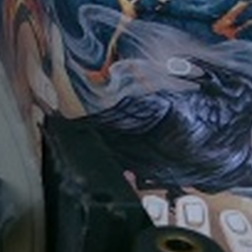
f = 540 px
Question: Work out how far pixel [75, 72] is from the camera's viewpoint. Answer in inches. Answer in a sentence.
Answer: Looking through the camera, pixel [75, 72] is about 6.5 inches away.

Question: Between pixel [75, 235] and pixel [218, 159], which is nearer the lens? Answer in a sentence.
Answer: For pixel [218, 159] versus pixel [75, 235], closer to the camera is pixel [75, 235].

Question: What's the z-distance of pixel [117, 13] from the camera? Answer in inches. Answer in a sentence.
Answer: The distance between the lens and pixel [117, 13] is 7.2 inches.

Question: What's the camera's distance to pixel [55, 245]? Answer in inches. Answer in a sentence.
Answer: Relative to the camera, pixel [55, 245] sits at a depth of 3.3 inches.

